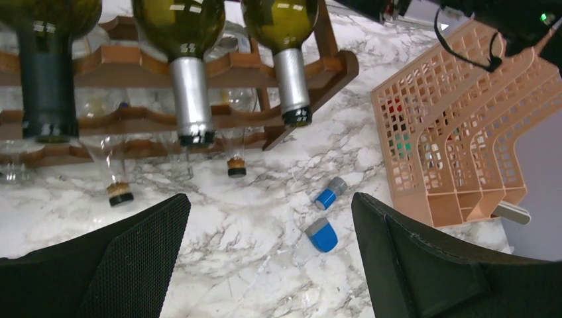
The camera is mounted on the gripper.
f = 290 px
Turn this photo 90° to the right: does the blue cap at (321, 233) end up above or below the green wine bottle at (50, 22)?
below
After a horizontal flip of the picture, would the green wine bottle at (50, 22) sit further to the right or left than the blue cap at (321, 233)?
right
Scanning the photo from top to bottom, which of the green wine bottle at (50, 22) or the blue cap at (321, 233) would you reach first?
the green wine bottle
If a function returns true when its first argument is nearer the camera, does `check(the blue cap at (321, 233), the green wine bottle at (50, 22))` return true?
no
